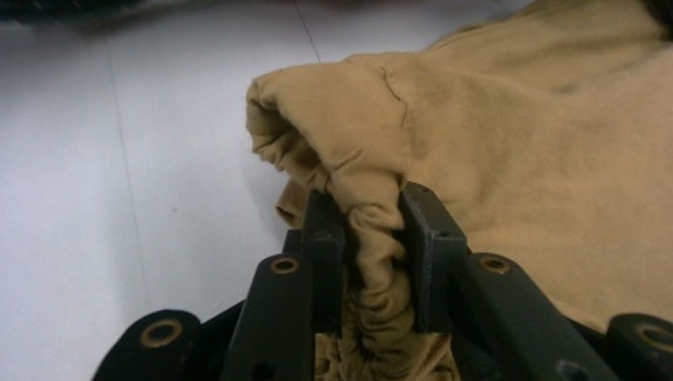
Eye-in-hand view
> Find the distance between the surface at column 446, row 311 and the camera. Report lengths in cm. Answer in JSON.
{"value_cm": 7.1}
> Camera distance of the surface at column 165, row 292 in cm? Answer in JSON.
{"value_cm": 12.1}
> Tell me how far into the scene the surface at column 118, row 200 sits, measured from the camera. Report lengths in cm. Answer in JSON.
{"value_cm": 13.3}
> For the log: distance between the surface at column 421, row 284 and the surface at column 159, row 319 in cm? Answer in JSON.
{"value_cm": 5.0}
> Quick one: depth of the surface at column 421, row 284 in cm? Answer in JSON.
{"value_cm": 7.1}
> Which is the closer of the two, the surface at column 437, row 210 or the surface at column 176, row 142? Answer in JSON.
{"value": "surface at column 437, row 210"}
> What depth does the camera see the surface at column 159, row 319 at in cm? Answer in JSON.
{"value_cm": 6.1}
